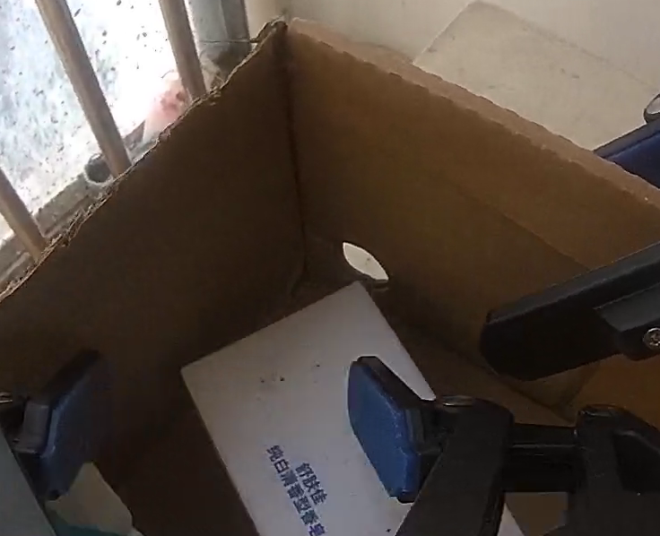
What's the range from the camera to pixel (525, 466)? Around 9.6 cm
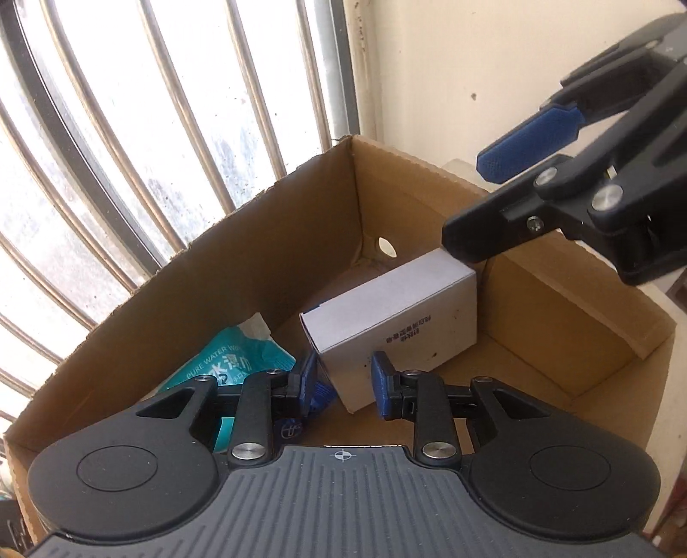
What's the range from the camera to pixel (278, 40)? Around 47.1 cm
